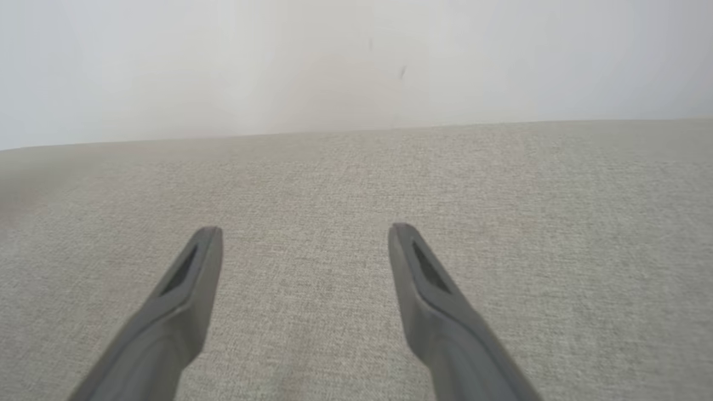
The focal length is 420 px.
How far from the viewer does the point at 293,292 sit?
193 millimetres

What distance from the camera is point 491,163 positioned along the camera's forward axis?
0.920ft

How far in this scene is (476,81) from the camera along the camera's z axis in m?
0.495

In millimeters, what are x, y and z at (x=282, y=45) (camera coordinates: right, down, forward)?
(-91, -189, 515)

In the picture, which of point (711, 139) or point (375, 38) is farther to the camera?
point (375, 38)

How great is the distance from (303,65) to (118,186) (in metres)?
0.289

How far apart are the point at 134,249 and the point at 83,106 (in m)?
0.512

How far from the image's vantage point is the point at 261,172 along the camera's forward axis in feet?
1.002

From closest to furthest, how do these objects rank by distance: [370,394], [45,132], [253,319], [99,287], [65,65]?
1. [370,394]
2. [253,319]
3. [99,287]
4. [65,65]
5. [45,132]

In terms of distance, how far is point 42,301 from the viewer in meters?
0.205

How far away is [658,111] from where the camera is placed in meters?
0.473

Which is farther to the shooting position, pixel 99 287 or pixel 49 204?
pixel 49 204

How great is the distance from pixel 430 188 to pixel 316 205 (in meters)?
0.070

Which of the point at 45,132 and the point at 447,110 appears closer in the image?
the point at 447,110

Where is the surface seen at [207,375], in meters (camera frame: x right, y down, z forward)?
(-0.060, 0.071, 0.159)

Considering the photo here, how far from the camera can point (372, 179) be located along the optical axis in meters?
0.277

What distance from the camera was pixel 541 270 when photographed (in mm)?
190

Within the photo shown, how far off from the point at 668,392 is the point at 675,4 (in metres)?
0.427

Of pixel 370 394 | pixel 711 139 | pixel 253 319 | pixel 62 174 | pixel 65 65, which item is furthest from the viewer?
pixel 65 65

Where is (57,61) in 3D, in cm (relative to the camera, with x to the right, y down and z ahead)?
(-44.0, -20.6, 58.7)

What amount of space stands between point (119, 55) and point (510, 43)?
50.2cm

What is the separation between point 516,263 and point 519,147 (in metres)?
0.131

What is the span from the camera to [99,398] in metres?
0.060
